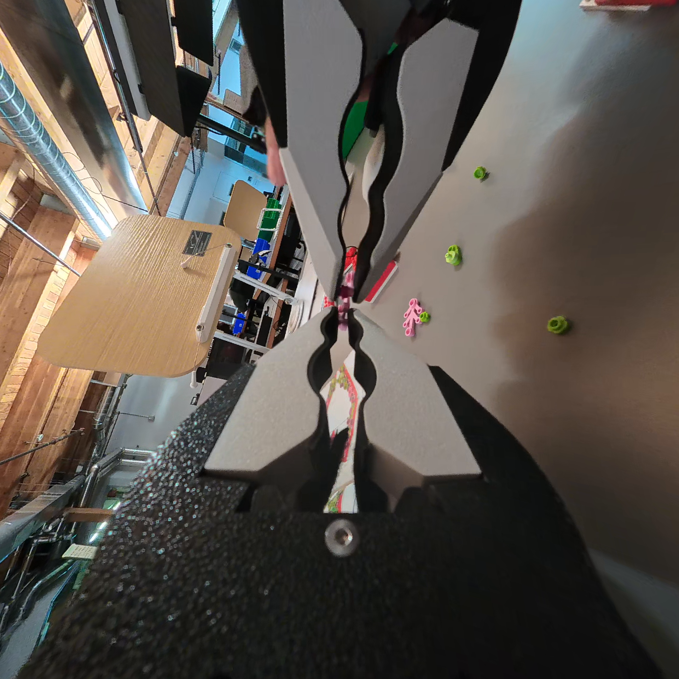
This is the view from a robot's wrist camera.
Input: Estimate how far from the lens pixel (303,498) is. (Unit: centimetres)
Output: 22.6 cm
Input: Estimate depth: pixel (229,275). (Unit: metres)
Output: 0.539 m
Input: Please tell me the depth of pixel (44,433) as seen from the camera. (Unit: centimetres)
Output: 483.2 cm
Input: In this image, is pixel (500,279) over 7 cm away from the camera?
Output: yes
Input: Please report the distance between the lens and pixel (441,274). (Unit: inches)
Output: 8.2 in
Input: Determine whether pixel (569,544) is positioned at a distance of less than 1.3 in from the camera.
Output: no
